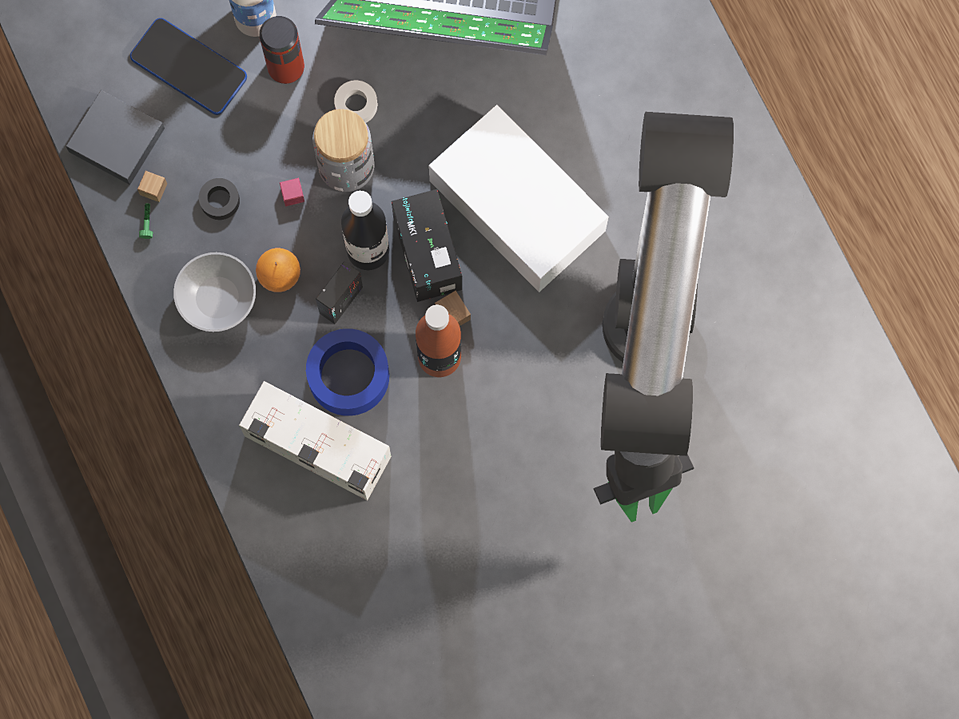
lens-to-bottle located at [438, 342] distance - 2.92 m.
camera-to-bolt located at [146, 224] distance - 3.12 m.
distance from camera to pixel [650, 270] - 2.57 m.
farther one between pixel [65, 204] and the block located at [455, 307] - Pixel [65, 204].
